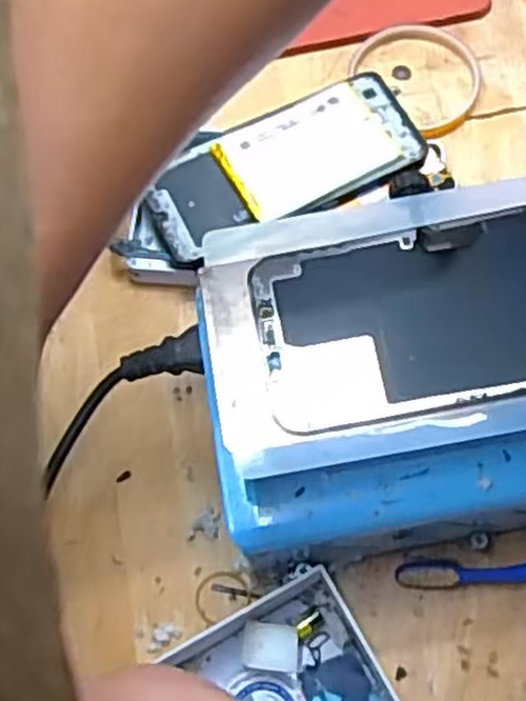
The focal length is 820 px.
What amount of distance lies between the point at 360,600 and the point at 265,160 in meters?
0.25

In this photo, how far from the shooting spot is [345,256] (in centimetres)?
33.0

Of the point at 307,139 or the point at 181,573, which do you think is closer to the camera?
the point at 181,573

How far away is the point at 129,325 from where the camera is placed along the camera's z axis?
481 millimetres

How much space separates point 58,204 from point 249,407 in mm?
100

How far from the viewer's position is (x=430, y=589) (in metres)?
0.40

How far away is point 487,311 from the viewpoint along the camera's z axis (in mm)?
315

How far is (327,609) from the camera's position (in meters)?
0.40

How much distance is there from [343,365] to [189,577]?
6.58 inches

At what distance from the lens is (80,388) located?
0.47 metres

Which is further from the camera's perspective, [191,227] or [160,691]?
[191,227]

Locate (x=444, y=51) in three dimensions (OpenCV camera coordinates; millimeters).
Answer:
(118, -194, 538)

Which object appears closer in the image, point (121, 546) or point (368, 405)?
point (368, 405)

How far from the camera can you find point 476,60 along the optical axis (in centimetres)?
53.5

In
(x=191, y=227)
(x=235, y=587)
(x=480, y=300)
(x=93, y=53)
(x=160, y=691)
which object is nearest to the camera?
(x=93, y=53)

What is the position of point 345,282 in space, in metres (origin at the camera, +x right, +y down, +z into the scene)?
(0.033, -0.027, 0.326)

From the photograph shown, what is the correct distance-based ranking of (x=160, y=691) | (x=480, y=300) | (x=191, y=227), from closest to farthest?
(x=160, y=691) → (x=480, y=300) → (x=191, y=227)

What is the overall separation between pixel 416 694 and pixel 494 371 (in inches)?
7.08

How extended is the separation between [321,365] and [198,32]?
125 mm

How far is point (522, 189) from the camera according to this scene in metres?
0.33

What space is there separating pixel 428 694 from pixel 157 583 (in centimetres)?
14.6

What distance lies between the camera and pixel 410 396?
0.993 ft

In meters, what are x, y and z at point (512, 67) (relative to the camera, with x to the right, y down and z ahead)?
(0.161, -0.182, 0.530)
